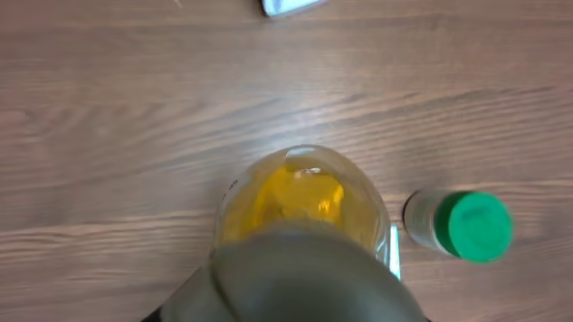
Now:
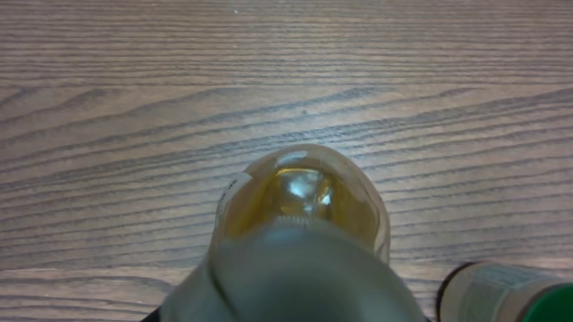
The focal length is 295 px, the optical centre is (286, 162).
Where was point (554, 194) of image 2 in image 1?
[463, 151]
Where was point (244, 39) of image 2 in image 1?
[286, 66]
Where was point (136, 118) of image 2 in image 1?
[226, 119]
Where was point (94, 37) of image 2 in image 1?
[192, 68]
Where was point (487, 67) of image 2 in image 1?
[429, 78]
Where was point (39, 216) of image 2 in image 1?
[178, 181]
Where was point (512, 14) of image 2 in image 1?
[444, 44]
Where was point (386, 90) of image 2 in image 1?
[372, 95]
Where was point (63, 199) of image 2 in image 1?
[190, 170]
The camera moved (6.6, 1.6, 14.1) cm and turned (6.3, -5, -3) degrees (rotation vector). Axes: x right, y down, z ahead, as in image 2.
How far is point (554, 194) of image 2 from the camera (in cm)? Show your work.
Same point in image 1: (463, 151)
Lens distortion: small
With the camera's turn undone = (463, 151) rotated by (-6.3, 5, 3) degrees = (500, 194)
Disparity in x = 500 - 554 = -54 px
Pixels from centre = 500 - 286 = 214 px
Depth = (focal length * move right - pixels from centre * move ahead) / disparity = (295 * 6.6 - 214 * 14.1) / (-54) = (1947 - 3017.4) / (-54) = -1070.4 / (-54) = 19.8 cm
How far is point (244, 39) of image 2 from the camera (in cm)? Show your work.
Same point in image 1: (286, 66)
Lens distortion: small
With the camera's turn undone = (286, 66) rotated by (-6.3, 5, 3) degrees = (316, 101)
Disparity in x = 316 - 244 = 72 px
Pixels from centre = 316 - 286 = 30 px
Depth = (focal length * move right - pixels from centre * move ahead) / disparity = (295 * 6.6 - 30 * 14.1) / 72 = (1947 - 423) / 72 = 1524 / 72 = 21.2 cm
